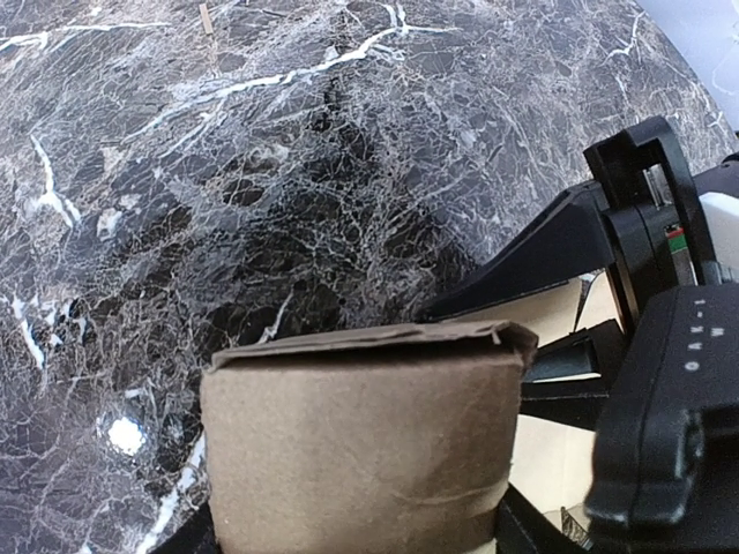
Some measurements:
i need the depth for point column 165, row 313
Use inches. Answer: Somewhere near 6.5 inches.
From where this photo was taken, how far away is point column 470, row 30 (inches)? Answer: It's 9.5 inches away.
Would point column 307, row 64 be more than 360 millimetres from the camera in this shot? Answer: No
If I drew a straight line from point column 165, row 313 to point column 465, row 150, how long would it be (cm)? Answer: Roughly 18.3 centimetres in a straight line.
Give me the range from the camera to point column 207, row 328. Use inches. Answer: 6.7 inches.
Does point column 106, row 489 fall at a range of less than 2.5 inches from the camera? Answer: No
